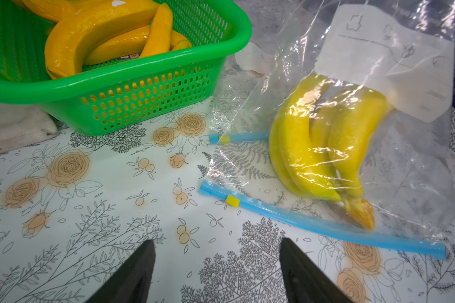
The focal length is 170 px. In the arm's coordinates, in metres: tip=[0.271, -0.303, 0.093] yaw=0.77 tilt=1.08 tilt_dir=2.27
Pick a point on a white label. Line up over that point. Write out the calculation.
White label: at (374, 54)
Spot straight below the gripper: (204, 258)
Error right in the image ≈ 0.130 m
Error up in the image ≈ 0.131 m
Image right, in the arm's axes = (cos(yaw), sin(yaw)) = (cos(0.77), sin(0.77)) = (0.718, 0.696)
Image up, in the arm's axes = (-sin(yaw), cos(yaw)) = (-0.696, 0.718)
Move = error right * image right + error up * image up = 0.130 * (0.718, 0.696) + 0.131 * (-0.696, 0.718) = (0.002, 0.185) m
Goal = tip + move = (0.271, -0.303) + (0.002, 0.185) = (0.273, -0.118) m
Length of the move = sqrt(0.002^2 + 0.185^2) = 0.185 m
Lined up to begin with (within 0.02 m)? 0.185 >= 0.02, so no
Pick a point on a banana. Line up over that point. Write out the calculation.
Banana: at (305, 168)
Spot straight below the gripper: (204, 258)
Error right in the image ≈ 0.096 m
Error up in the image ≈ 0.070 m
Image right, in the arm's axes = (cos(yaw), sin(yaw)) = (cos(0.77), sin(0.77)) = (0.718, 0.696)
Image up, in the arm's axes = (-sin(yaw), cos(yaw)) = (-0.696, 0.718)
Move = error right * image right + error up * image up = 0.096 * (0.718, 0.696) + 0.070 * (-0.696, 0.718) = (0.020, 0.117) m
Goal = tip + move = (0.271, -0.303) + (0.020, 0.117) = (0.291, -0.186) m
Length of the move = sqrt(0.020^2 + 0.117^2) = 0.119 m
Lined up to begin with (within 0.02 m)? 0.119 >= 0.02, so no
